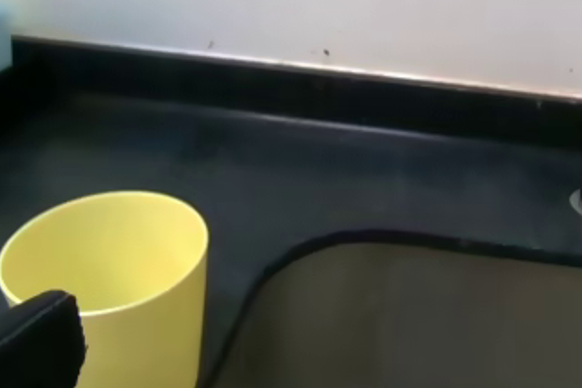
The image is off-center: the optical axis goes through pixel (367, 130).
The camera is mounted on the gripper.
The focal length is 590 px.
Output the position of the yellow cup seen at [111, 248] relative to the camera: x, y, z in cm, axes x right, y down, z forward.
(-11.9, 5.5, 27.3)
